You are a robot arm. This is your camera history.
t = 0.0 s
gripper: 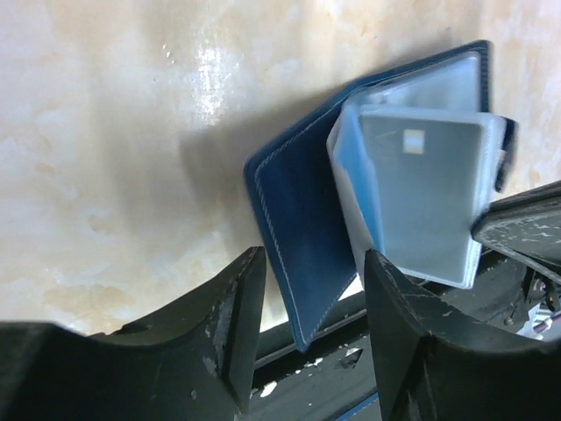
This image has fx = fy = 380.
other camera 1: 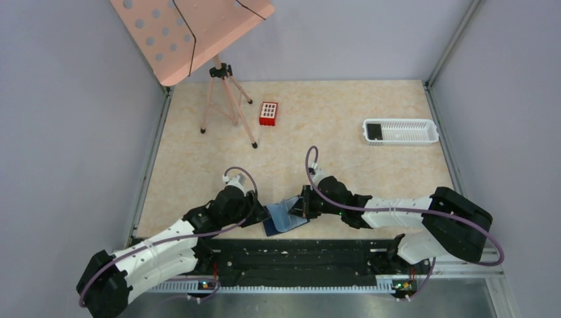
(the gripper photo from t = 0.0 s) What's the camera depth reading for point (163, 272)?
15.5 cm.
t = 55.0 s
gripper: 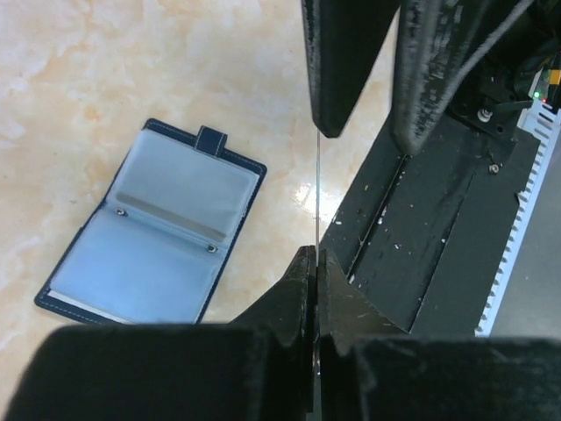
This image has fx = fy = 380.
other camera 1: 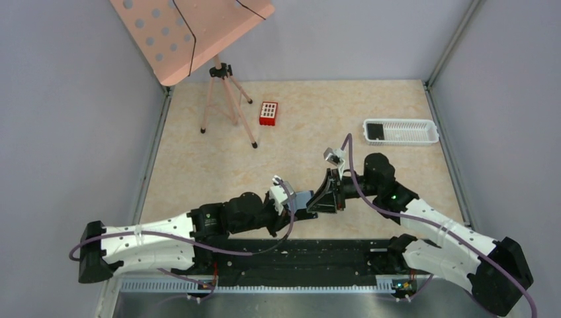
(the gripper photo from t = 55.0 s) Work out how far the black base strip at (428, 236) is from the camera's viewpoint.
31.8 cm.
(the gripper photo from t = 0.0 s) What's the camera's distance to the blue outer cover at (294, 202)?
16.5 cm.
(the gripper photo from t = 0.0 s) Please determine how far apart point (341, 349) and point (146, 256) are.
14.5 cm.
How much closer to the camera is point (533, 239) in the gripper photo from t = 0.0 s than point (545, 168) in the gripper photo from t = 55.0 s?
19.1 cm.
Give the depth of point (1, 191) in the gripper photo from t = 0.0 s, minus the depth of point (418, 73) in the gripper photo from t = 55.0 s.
3.0 cm.
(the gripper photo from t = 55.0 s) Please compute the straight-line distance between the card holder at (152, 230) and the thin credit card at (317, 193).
13.1 cm.
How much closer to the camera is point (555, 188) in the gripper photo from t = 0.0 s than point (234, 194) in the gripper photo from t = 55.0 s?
14.2 cm.
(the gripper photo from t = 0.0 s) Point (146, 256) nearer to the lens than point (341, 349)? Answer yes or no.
Yes.
